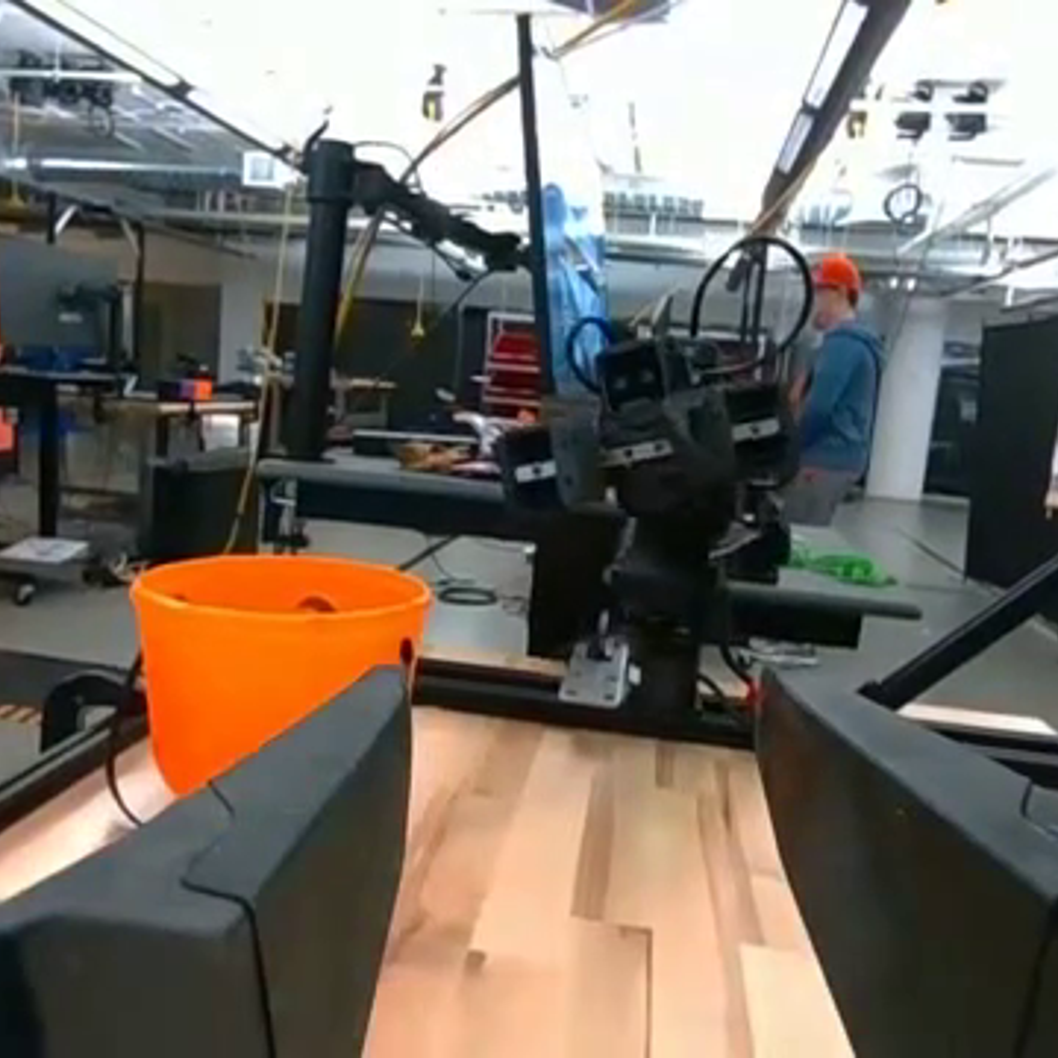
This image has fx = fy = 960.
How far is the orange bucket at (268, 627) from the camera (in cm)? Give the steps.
Actual span ≈ 15.7 cm
Edges: (149, 683), (419, 644)
Span in the image = √((419 - 149)² + (683 - 644)²) = 273 px
Distance from the camera = focal length × actual span / span in the image = 960 × 15.7 / 273 = 55.2 cm
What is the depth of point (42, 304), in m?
4.911
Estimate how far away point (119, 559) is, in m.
4.660
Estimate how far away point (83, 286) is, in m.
5.004
